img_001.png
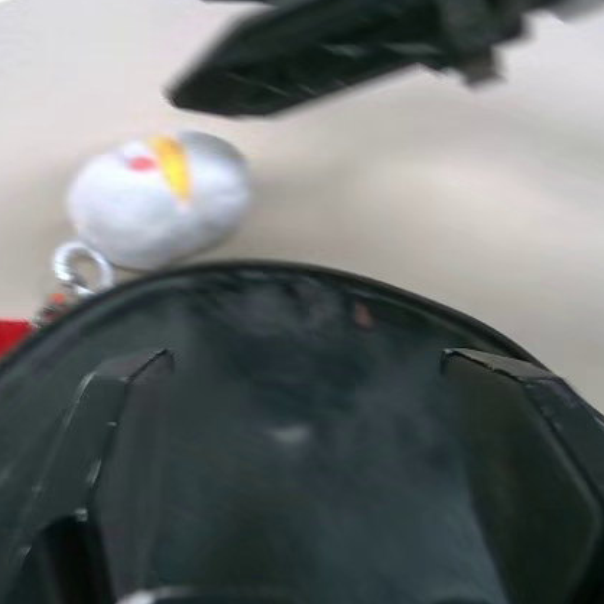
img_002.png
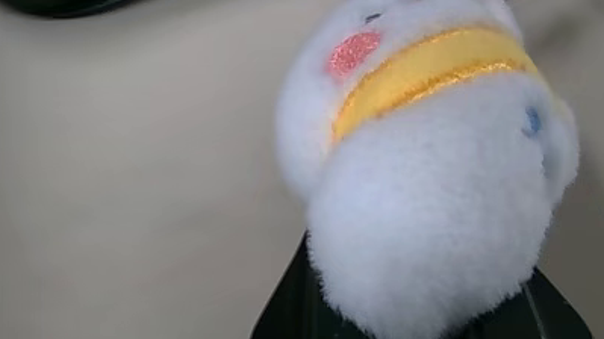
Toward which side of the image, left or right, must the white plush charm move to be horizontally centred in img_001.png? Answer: Right.
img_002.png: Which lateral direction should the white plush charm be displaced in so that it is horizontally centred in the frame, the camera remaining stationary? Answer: Left.
